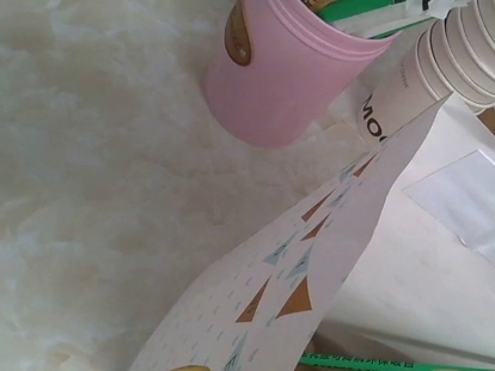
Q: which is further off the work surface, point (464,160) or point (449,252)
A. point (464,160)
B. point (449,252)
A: A
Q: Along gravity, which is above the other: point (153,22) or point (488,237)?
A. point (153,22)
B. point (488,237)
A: B
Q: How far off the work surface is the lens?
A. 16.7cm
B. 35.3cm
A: B
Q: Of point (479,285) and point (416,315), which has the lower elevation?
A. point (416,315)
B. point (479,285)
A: A
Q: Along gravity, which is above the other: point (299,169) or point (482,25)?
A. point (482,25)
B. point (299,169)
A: A
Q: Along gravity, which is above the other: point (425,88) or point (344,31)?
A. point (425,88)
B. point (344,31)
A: B
